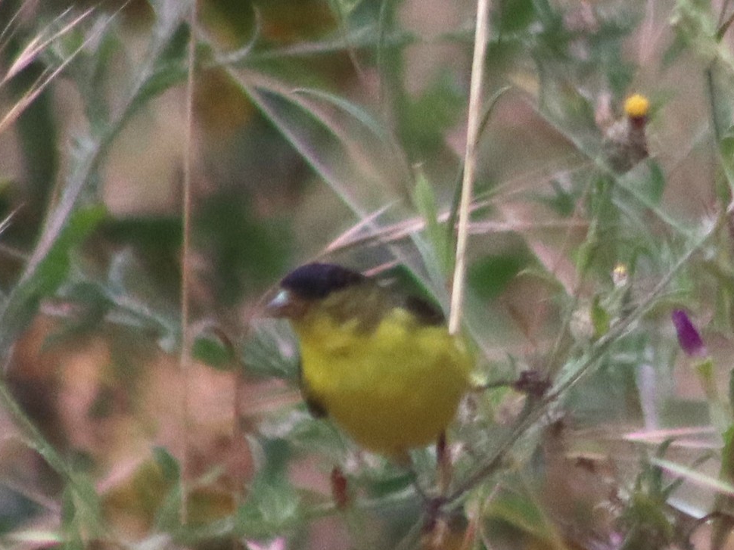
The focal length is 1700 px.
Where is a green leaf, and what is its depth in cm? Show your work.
Position in the image: (432, 222)
Edge pixels: (417, 167), (448, 272)
Span in the image = √((448 − 417)² + (272 − 167)²) = 109 px
True span ≈ 2.9 cm
Distance from the camera = focal length × true span / span in the image = 1700 × 2.9 / 109 = 45.2 cm
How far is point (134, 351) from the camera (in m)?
0.666
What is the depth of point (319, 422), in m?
0.556
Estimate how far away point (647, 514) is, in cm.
44.4
